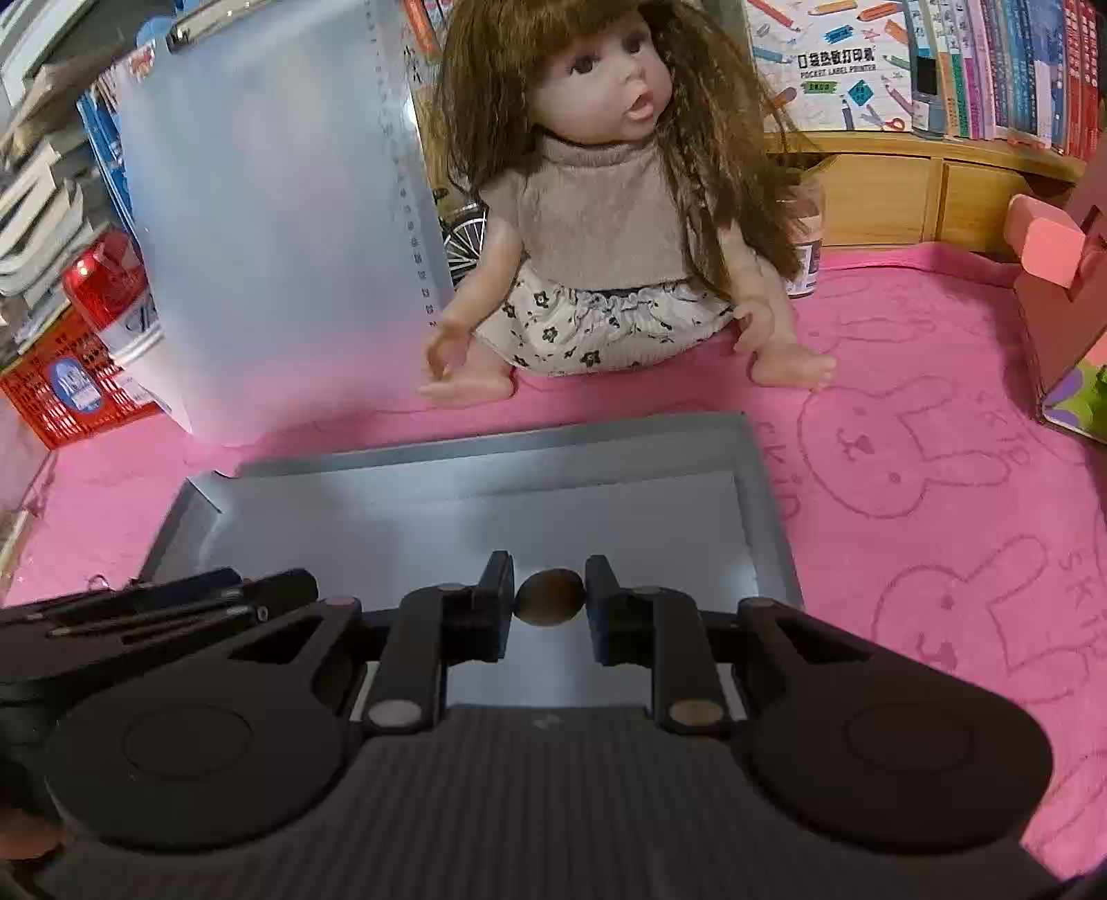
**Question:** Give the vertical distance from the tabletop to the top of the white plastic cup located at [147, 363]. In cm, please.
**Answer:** 9.3 cm

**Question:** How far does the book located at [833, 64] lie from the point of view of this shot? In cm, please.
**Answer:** 22.0 cm

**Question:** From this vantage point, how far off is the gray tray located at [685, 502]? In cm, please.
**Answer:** 20.6 cm

